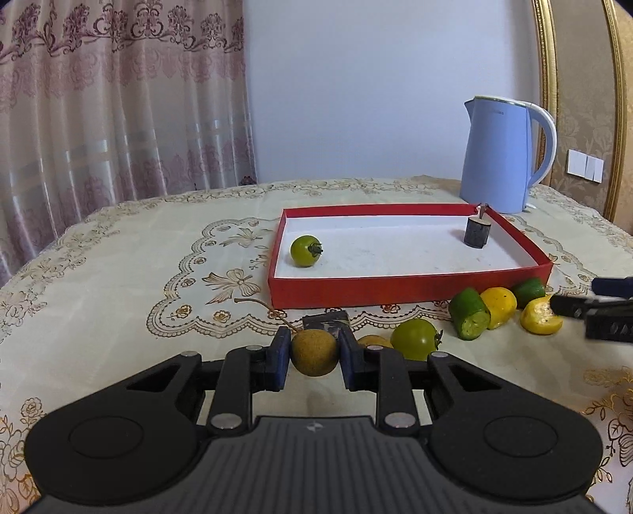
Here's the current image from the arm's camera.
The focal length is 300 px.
Question: Estimate the camera's range to pixel 544,315.
Answer: roughly 211 mm

Question: Estimate the camera's range to pixel 210,368.
Answer: roughly 91 mm

Question: Estimate the camera's range to pixel 471,223.
Answer: roughly 358 mm

